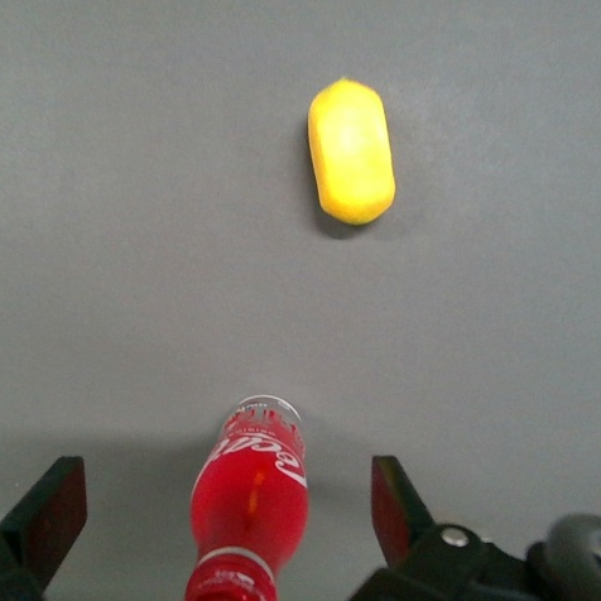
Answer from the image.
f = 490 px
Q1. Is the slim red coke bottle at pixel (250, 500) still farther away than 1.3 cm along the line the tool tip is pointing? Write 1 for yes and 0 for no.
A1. 1

